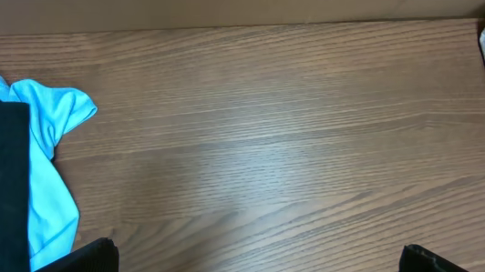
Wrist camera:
To be level with the blue cloth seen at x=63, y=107, the gripper must still advance 27 cm.
To reach the blue cloth, the hand has to go left.
